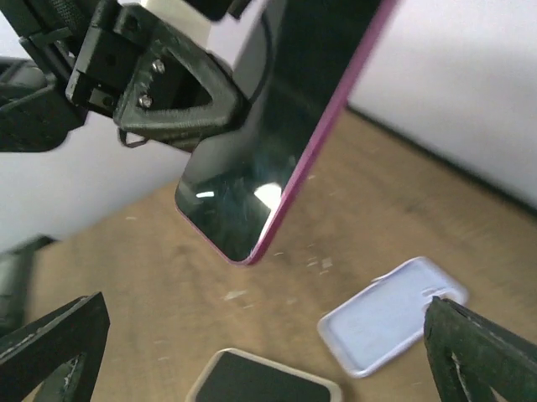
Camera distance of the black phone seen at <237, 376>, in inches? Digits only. 14.1
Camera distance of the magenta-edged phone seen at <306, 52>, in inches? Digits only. 5.5
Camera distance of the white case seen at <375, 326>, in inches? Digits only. 14.4
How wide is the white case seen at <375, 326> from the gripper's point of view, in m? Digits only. 0.079
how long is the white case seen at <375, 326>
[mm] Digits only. 161
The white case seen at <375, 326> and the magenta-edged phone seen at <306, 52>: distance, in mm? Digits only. 323
